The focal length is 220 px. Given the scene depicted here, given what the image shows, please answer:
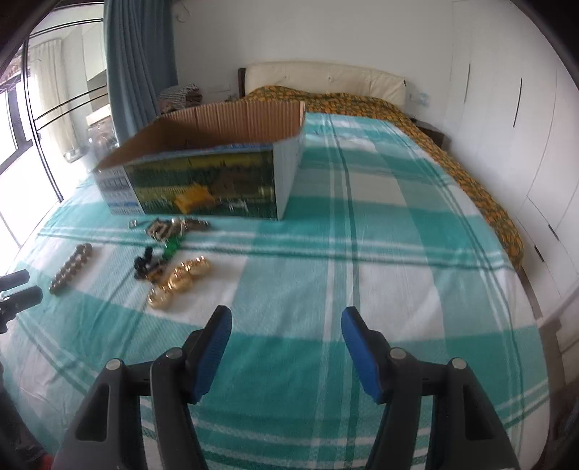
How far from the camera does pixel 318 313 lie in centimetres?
16.2

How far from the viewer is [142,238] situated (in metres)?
0.229

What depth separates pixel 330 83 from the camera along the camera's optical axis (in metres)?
1.702

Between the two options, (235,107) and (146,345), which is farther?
(235,107)

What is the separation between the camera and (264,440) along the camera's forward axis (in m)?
0.099

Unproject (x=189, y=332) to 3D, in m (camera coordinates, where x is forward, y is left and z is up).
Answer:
(0.152, 0.074, -0.063)

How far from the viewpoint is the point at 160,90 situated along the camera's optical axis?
1701 millimetres

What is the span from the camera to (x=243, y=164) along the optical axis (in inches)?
7.50

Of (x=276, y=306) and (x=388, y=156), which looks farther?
(x=388, y=156)

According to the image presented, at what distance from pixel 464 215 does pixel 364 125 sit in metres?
0.412

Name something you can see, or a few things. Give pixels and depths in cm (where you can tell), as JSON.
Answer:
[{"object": "checked bedspread", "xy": [398, 289], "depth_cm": 17.2}, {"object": "gold bead bracelet", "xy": [179, 280]}, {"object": "open cardboard box", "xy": [203, 188], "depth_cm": 21.6}]

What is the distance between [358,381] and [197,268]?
156mm

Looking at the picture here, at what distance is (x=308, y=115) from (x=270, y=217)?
0.513m

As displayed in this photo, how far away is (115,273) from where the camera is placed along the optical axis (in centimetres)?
19.2

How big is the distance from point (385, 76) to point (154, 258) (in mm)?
2532

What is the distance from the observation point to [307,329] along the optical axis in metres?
0.154

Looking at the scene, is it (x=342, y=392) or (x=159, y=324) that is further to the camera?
(x=159, y=324)

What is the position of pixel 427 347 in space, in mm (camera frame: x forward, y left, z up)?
(133, -109, -75)
